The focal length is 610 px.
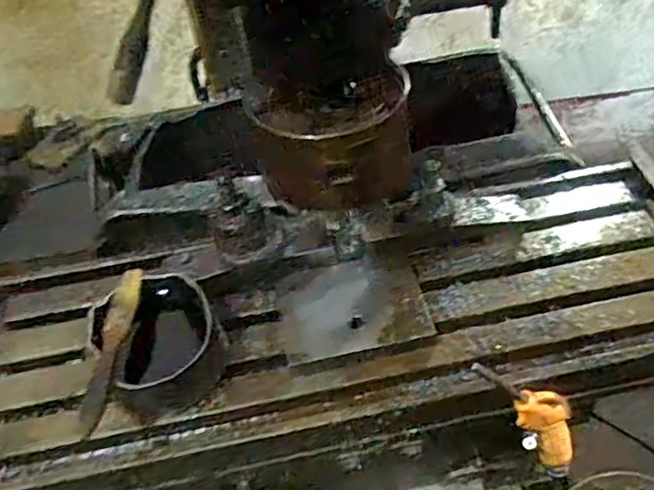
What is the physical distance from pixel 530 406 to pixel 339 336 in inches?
6.68

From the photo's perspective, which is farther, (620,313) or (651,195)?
(651,195)

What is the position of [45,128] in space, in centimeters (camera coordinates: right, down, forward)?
(-70.6, -29.2, 158.3)

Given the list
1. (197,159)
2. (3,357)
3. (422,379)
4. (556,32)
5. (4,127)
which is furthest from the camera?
(556,32)

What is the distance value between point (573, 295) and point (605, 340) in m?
0.054

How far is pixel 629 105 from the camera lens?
1920 mm

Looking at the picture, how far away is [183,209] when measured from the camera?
673mm

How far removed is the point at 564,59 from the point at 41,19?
4.739ft

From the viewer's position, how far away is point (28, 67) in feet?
5.195

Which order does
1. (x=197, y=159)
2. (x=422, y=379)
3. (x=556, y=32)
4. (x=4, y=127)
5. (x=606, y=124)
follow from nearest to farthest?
(x=422, y=379), (x=197, y=159), (x=4, y=127), (x=556, y=32), (x=606, y=124)

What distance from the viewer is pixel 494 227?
0.582 metres

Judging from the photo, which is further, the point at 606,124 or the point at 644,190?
the point at 606,124

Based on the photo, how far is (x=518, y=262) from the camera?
58.7cm

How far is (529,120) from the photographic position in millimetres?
720

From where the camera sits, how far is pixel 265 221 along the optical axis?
21.92 inches

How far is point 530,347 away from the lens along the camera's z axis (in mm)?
526

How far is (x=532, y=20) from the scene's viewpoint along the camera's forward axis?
1.689 meters

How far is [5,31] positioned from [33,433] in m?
1.351

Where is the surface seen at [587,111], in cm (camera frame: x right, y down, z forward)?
(85.6, -43.9, 195.7)

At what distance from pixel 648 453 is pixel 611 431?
0.086 m

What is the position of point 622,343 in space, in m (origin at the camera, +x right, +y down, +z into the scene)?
(0.264, 0.088, 0.530)

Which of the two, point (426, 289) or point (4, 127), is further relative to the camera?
point (4, 127)

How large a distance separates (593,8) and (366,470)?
5.258ft
